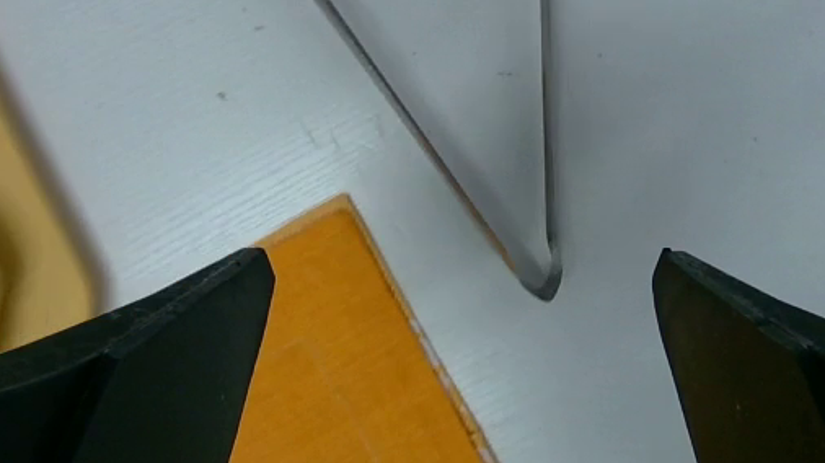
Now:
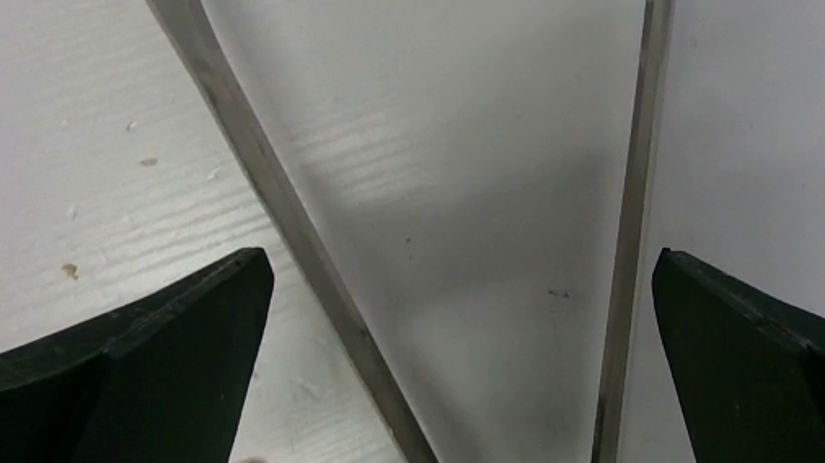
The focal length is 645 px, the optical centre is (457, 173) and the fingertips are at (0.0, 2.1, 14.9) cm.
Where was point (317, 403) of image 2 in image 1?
[375, 155]
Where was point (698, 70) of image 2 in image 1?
out of view
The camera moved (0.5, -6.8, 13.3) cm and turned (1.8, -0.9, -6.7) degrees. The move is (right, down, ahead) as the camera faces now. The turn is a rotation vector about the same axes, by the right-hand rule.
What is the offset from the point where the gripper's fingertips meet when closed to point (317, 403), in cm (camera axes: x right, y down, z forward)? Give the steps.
Same point in image 1: (375, 155)
Lens distortion: small
With the camera's turn undone = (375, 155) rotated by (-1.8, 0.9, 6.7) degrees = (387, 166)
Shift in y = 166 − 403 = -237 px
Pixels from centre = 166 − 173 = -7 px
Depth = (focal length × move down − pixels from centre × move ahead) ÷ shift = (645 × (-6.8) − (-7) × 13.3) ÷ (-237) = (-4386 − (-93.1)) ÷ (-237) = -4292.9 ÷ (-237) = 18.1 cm
Right of the camera = (x − centre x) × depth ÷ focal length = (317 − 457) × 18.1 ÷ 645 = -3.9 cm
Down from the camera = (y − centre y) × depth ÷ focal length = (403 − 173) × 18.1 ÷ 645 = 6.5 cm
Offset = (right, down, depth) − fingertips = (-3.9, 6.5, 18.1) − (0.0, 2.1, 14.9) = (-3.9, 4.4, 3.2) cm
Between the fingers? no
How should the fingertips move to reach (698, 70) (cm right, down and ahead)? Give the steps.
Same point in image 1: out of view, so can't triangulate
Depth ≈ 18.1 cm
Right of the camera = (x − centre x) × depth ÷ focal length = (698 − 457) × 18.1 ÷ 645 = 6.8 cm
Down from the camera = (y − centre y) × depth ÷ focal length = (70 − 173) × 18.1 ÷ 645 = -2.9 cm
Offset = (right, down, depth) − fingertips = (6.8, -2.9, 18.1) − (0.0, 2.1, 14.9) = (6.8, -5.0, 3.2) cm
Between the fingers? no
